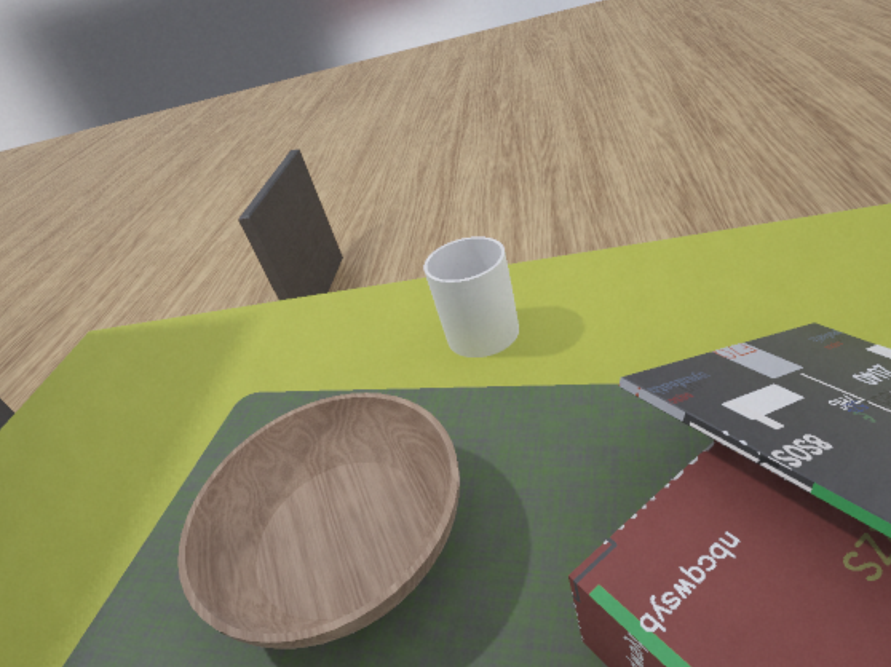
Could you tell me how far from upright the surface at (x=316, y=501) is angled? Around 90°
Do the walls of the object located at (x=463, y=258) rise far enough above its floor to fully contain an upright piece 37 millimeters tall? Yes
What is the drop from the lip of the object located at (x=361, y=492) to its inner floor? Around 28 millimeters
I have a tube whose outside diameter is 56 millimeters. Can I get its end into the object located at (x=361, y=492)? Yes
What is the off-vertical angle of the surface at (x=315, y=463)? Around 49°
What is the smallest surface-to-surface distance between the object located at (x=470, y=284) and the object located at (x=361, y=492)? Around 70 millimeters
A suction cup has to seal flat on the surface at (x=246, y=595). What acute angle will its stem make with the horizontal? Around 48°
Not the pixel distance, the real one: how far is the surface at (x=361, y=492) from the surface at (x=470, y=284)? Around 122 millimeters
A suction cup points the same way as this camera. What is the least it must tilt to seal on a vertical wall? Around 36°
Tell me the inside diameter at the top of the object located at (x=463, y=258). Around 44 millimeters
